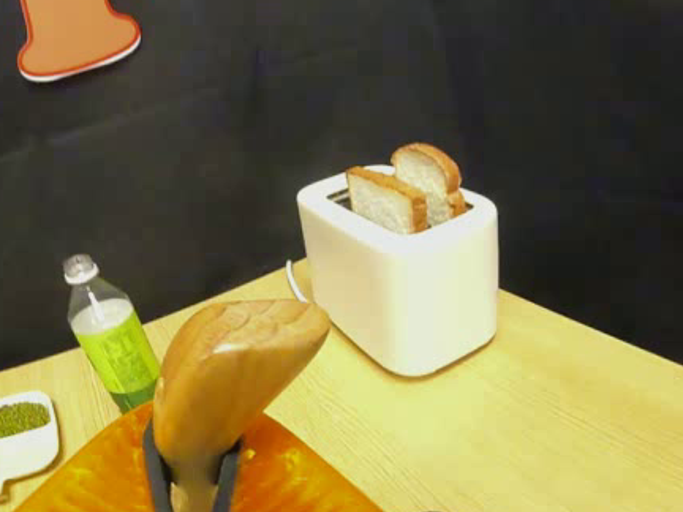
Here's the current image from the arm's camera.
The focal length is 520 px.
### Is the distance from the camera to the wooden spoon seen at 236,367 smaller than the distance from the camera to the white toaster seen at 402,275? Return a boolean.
True

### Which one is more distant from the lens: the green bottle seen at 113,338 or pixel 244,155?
pixel 244,155

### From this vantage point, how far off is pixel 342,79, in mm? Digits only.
708

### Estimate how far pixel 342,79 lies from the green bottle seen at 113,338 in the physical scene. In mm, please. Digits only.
525

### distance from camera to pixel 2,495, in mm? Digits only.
363

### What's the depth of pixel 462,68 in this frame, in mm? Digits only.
731

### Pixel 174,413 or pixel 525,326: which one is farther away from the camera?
pixel 525,326

